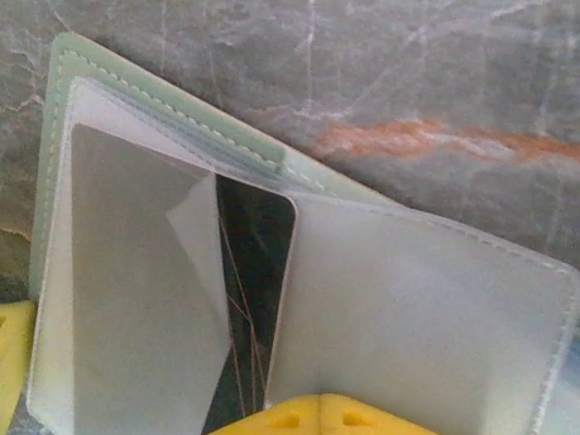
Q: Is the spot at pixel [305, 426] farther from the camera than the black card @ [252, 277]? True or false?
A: False
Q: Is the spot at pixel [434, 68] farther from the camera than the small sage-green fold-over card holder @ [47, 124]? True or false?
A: False
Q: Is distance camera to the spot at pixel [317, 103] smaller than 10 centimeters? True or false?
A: True
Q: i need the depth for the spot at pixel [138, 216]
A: 11.1 centimeters
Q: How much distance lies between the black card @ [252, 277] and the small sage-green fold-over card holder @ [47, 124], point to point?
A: 6.4 centimeters
